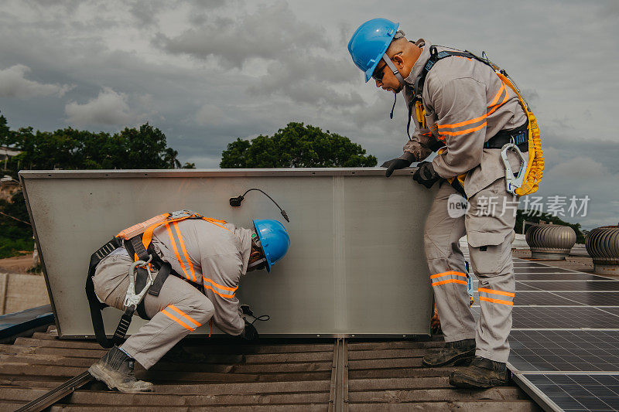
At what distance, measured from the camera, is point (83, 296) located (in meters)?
3.79

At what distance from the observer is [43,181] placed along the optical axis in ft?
11.7

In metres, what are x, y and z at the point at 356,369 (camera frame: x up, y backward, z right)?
(-1.19, -3.17, 0.34)

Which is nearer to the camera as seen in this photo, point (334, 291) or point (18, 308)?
point (334, 291)

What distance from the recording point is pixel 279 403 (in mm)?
2666

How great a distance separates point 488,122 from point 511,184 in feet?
1.47

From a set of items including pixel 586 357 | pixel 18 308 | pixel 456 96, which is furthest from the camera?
pixel 18 308

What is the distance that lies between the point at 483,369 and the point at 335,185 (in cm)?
170

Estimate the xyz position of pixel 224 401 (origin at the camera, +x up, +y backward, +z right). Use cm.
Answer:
(-121, -269, -53)

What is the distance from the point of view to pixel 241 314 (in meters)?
3.40

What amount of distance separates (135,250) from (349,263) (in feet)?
5.50

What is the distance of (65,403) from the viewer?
109 inches

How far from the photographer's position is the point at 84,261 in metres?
3.72

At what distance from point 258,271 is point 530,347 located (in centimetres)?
228

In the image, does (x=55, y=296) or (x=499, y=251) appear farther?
(x=55, y=296)

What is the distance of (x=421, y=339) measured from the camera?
148 inches

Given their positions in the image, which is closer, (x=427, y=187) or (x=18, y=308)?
(x=427, y=187)

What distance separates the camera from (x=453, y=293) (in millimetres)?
3160

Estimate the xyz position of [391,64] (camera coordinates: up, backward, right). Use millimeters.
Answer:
(1009, -3109, 581)

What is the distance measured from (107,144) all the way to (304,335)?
46.3 metres

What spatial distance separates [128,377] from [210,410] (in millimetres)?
642

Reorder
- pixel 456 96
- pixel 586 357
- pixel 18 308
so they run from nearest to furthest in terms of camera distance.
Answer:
pixel 456 96, pixel 586 357, pixel 18 308

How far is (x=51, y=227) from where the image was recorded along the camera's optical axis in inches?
144
